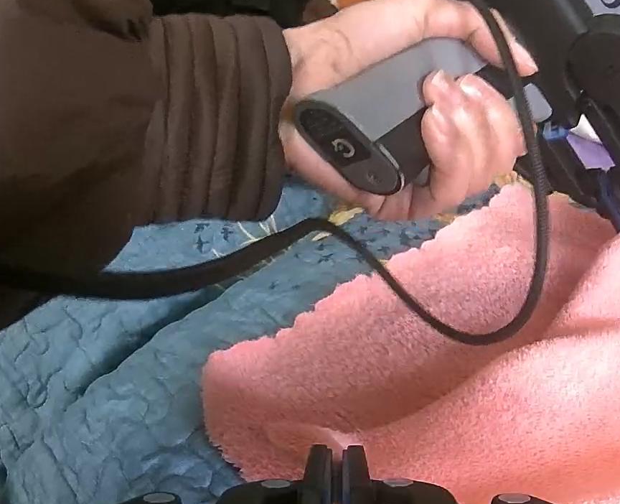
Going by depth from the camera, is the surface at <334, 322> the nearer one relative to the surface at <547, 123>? Nope.
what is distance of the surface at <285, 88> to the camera The surface at <285, 88> sits about 184 mm away.
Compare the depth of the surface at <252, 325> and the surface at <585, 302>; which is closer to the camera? It looks like the surface at <585, 302> is nearer.
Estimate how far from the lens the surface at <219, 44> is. Roughly 178 mm.
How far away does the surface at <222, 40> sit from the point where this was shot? About 179 mm.
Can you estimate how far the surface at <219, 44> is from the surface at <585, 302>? I'd say 225 mm.
